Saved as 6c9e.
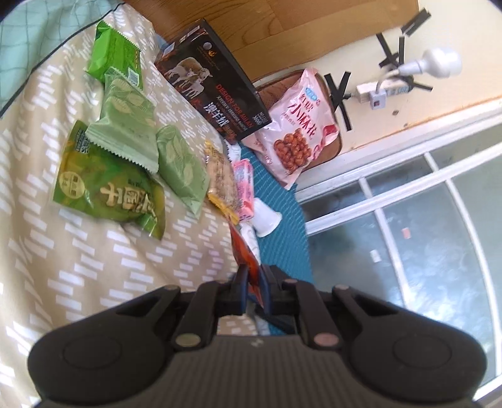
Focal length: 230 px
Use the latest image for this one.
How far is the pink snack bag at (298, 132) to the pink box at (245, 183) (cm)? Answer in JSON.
{"answer_cm": 23}
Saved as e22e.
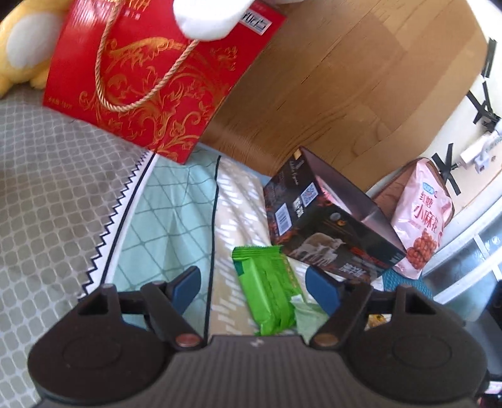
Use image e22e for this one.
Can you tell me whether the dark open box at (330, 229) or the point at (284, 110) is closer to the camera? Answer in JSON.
{"answer": "dark open box at (330, 229)"}
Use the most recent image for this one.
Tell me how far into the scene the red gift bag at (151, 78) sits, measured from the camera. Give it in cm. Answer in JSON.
{"answer_cm": 17}
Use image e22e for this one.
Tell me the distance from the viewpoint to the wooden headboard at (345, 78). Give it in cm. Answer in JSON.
{"answer_cm": 27}
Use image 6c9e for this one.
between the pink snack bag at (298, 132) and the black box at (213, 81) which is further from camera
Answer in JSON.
{"answer": "pink snack bag"}
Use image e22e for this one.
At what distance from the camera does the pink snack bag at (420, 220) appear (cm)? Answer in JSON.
{"answer_cm": 38}
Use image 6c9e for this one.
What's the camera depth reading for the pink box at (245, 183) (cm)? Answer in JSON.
{"answer_cm": 32}
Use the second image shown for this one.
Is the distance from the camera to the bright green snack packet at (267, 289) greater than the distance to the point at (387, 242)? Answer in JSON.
{"answer": false}
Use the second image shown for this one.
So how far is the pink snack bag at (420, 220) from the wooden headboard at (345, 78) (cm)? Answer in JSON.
{"answer_cm": 31}
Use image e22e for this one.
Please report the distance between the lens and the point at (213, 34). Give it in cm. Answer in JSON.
{"answer_cm": 11}
